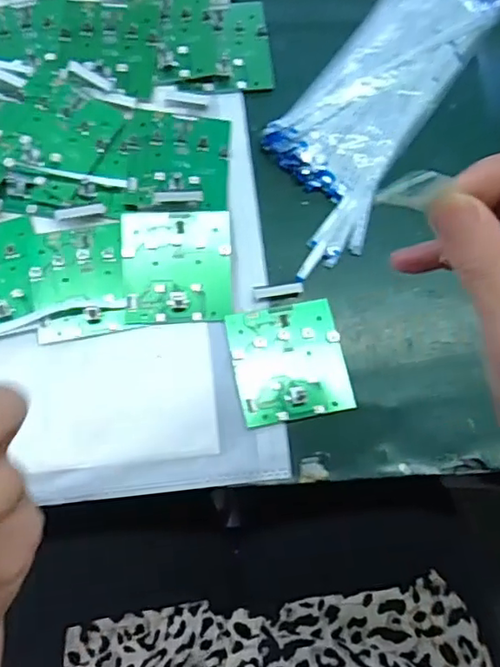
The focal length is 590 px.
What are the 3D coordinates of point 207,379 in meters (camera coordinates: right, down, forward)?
(-0.030, 0.032, 0.407)

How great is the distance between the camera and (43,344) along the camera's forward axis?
1.318ft

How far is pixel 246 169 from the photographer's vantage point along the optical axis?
44.5cm

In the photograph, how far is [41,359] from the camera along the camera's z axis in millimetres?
400

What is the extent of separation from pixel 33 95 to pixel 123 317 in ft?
0.594

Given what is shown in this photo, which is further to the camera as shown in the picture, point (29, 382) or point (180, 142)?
point (180, 142)

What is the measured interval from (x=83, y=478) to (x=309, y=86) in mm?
340

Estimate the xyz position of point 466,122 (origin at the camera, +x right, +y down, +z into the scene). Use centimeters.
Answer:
(17.0, -16.6, 47.4)

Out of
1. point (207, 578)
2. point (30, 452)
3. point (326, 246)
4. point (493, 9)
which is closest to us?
point (30, 452)

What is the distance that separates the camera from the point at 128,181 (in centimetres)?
42.3

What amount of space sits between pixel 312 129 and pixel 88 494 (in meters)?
0.304

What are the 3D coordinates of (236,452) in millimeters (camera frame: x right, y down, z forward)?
(-9, 79, 397)

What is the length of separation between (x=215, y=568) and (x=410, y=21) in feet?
1.652

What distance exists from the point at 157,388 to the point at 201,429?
41 millimetres

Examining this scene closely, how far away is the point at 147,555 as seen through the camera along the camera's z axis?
57.0 cm

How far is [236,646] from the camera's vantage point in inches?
14.77

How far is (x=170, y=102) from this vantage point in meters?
0.450

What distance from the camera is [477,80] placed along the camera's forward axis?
48.6cm

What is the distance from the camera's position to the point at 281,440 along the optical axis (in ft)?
1.312

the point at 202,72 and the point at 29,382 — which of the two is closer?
the point at 29,382

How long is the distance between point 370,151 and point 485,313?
0.907 feet

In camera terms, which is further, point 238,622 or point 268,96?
point 268,96

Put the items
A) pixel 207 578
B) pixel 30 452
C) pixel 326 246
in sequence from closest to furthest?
pixel 30 452, pixel 326 246, pixel 207 578
